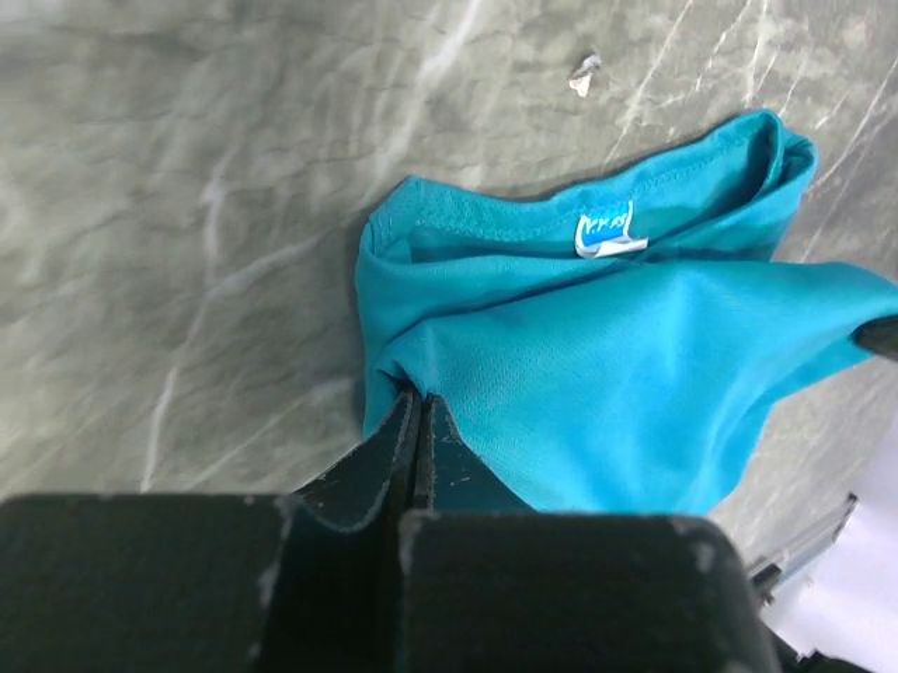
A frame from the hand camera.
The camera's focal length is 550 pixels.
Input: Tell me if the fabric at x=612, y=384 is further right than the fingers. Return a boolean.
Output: true
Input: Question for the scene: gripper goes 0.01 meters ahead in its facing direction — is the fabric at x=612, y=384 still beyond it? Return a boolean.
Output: true
